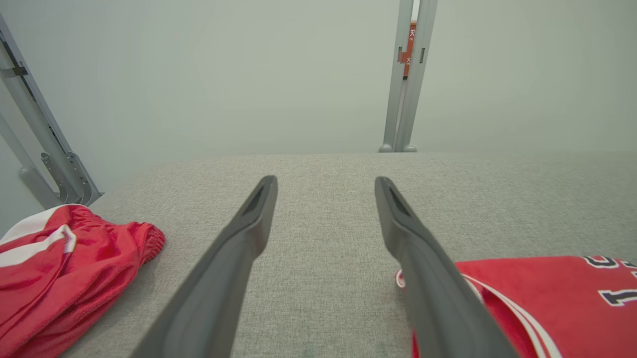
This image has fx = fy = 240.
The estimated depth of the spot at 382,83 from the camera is 63.4 centimeters.
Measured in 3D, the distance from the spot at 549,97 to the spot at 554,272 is 68.9 centimeters.
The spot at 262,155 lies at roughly 41.4 centimeters from the camera.
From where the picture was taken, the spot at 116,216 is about 29.6 centimeters away.
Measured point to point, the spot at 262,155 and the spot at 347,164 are 14.4 centimeters apart.
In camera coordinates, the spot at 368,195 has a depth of 30.0 centimeters.
